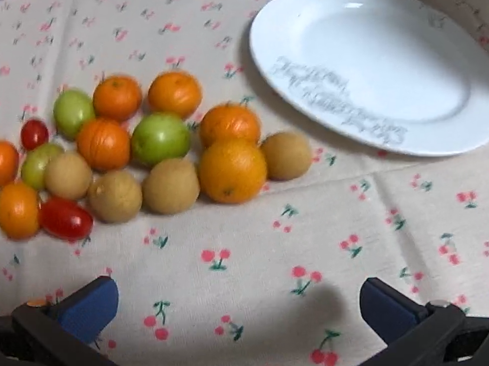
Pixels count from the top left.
1. Moving sideways, through which edge could the green fruit located at (162, 135) leave the frame only after the longer trip: right or left?
right
2. If you cut the photo in half but wanted to keep the white plate located at (372, 64), which half would you throw away, right or left?
left
3. If x were measured leftward from the right edge, which of the red cherry tomato located at (62, 219) and the image centre would have the higher x, the centre or the object?
the object
4. If the robot pushed the red cherry tomato located at (62, 219) sideways toward the green fruit located at (162, 135), would it push to the right or left, as seen by the camera?
right
5. If this photo were cut into a left photo and a right photo, which one, right or left, would the white plate located at (372, 64) mostly be missing from?
left
